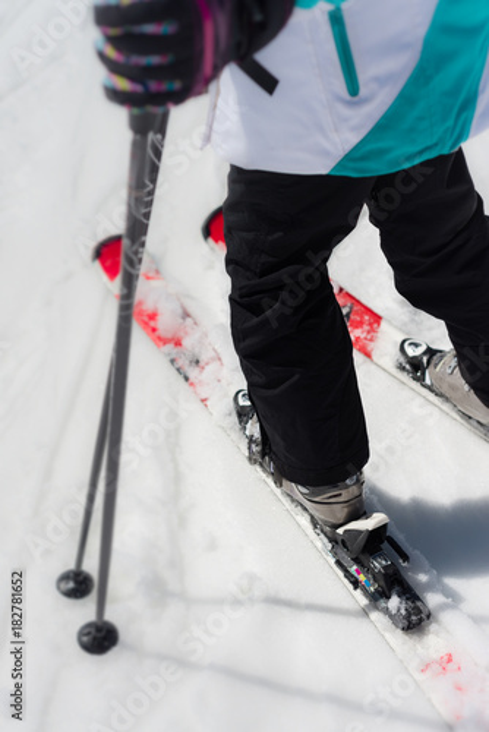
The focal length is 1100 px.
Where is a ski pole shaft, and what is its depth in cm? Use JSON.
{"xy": [119, 363], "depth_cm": 171.9}
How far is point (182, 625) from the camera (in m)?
2.109
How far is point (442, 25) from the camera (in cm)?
155.7
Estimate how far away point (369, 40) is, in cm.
153.6
